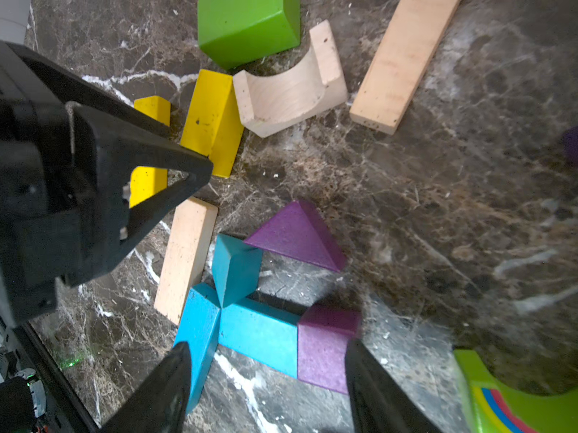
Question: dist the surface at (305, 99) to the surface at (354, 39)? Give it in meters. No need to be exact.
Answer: Looks like 0.04 meters.

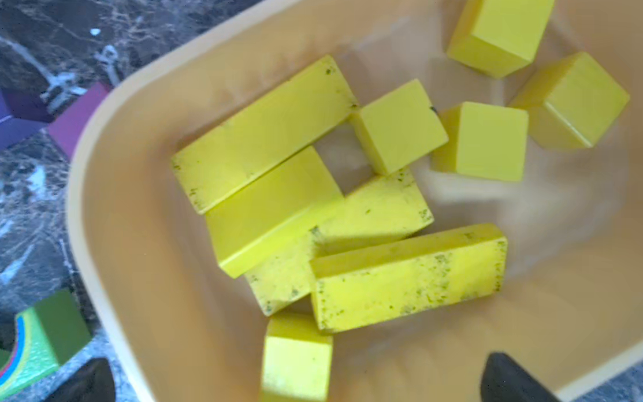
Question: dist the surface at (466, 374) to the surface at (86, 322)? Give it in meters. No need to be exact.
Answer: Looks like 0.18 meters.

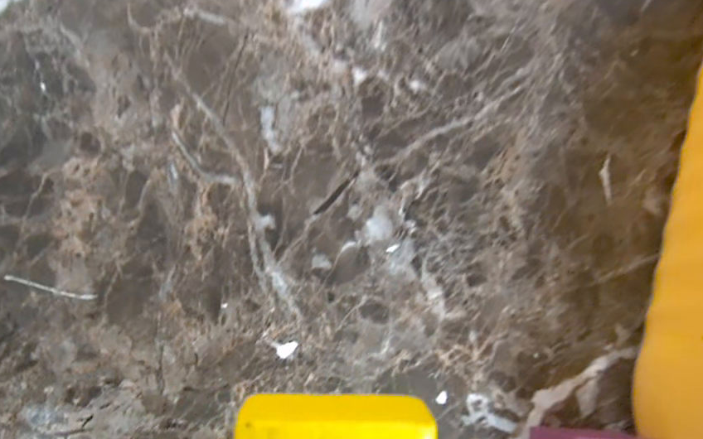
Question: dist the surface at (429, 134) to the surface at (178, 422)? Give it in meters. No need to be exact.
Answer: Looks like 0.13 meters.

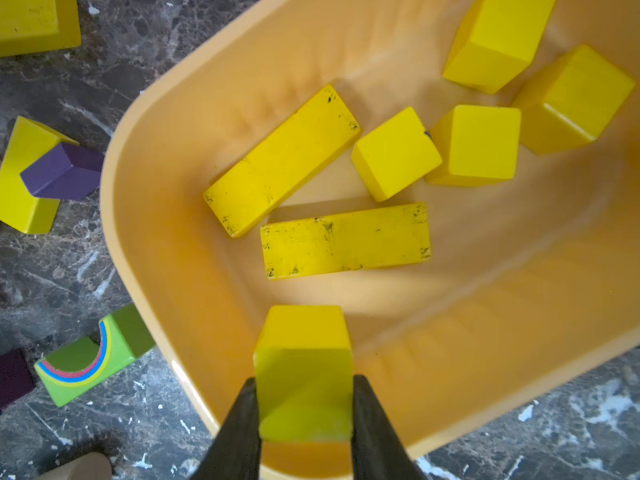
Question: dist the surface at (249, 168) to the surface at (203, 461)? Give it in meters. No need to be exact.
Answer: Looks like 0.12 meters.

